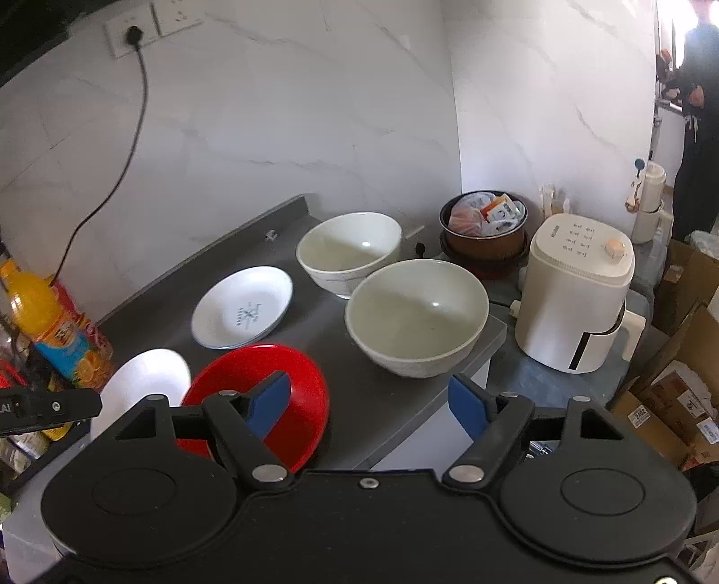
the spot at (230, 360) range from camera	35.3 centimetres.
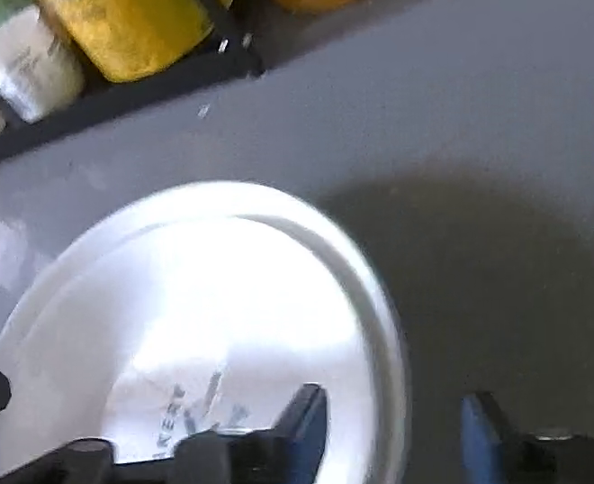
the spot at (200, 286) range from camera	29.5 centimetres.
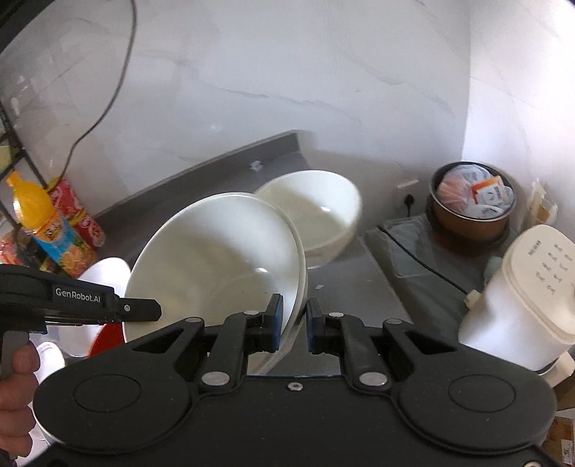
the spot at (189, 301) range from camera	20.4 centimetres.
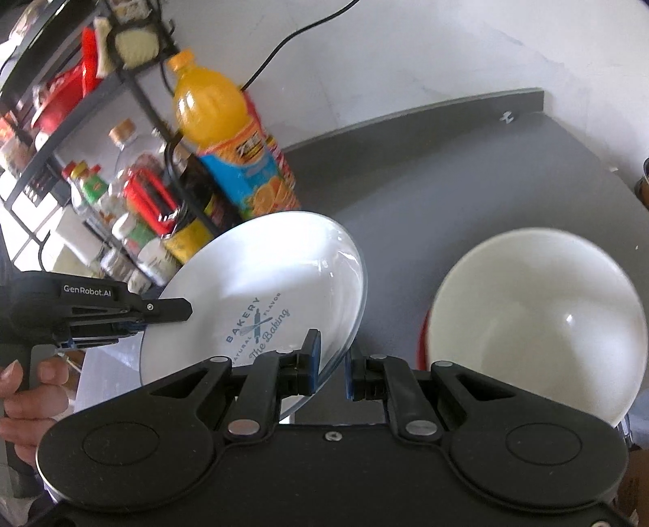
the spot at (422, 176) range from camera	42.8 centimetres.
